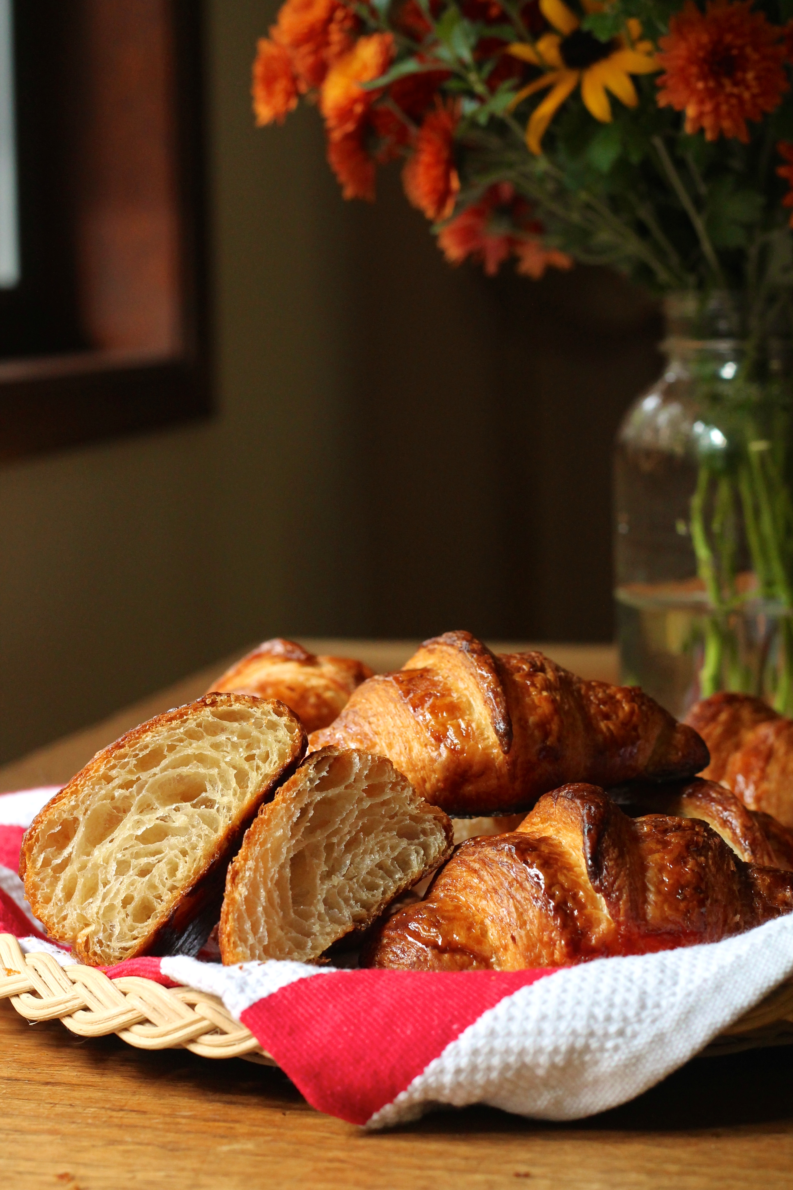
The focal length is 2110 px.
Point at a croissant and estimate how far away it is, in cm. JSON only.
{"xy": [505, 728], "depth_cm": 66.6}
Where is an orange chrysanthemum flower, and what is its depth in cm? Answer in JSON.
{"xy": [499, 234], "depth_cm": 96.3}
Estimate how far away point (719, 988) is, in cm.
60.0
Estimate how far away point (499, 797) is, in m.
0.675
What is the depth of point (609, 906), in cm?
62.1
